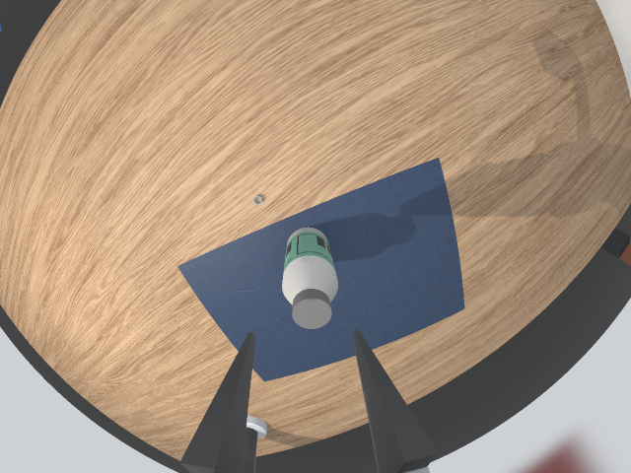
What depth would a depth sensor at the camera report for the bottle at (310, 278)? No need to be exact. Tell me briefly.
Somewhere near 21 cm.
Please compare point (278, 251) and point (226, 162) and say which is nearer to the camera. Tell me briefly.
Point (226, 162) is the nearer one.
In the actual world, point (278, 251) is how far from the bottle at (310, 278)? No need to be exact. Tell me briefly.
My estimate is 11 cm.
